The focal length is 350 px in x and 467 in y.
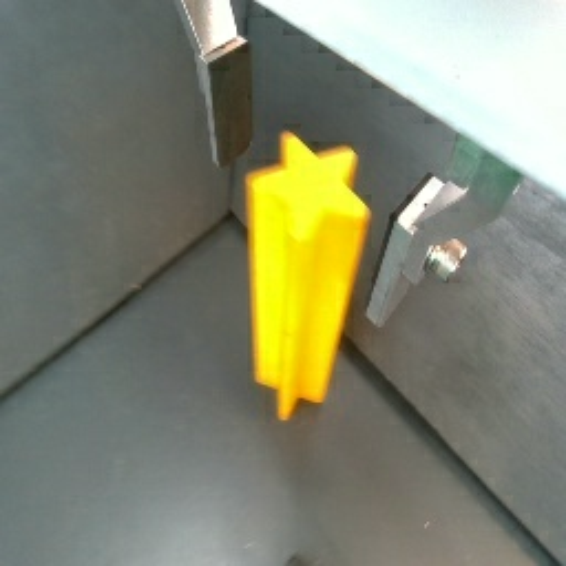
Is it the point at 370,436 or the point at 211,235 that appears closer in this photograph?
the point at 370,436

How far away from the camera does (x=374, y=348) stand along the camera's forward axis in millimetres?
270

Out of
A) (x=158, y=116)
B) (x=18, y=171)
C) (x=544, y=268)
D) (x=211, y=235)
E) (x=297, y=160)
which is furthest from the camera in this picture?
(x=211, y=235)

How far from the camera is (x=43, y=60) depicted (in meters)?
0.258

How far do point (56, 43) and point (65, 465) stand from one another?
0.236 m

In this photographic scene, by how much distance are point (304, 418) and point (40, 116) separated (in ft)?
0.862

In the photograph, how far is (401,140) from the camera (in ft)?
0.872

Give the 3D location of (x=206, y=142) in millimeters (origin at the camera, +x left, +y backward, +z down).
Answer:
(67, -331, -103)

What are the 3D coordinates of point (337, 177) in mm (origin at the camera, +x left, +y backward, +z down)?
(-28, -158, -37)

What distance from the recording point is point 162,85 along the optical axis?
0.306 meters

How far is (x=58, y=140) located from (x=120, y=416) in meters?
0.167

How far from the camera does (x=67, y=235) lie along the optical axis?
27.2cm

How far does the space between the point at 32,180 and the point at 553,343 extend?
1.221ft

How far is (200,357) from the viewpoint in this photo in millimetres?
282

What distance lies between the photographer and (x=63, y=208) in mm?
270

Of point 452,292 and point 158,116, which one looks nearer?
point 452,292

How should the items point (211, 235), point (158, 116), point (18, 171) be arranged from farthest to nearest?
point (211, 235)
point (158, 116)
point (18, 171)

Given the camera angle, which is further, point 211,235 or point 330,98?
point 211,235

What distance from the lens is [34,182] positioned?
25.9cm

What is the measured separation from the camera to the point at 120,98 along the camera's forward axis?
28.8 centimetres

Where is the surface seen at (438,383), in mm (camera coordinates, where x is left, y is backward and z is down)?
(-117, -248, 53)

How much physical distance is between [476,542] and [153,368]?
248 mm

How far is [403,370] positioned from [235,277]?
15.5 centimetres
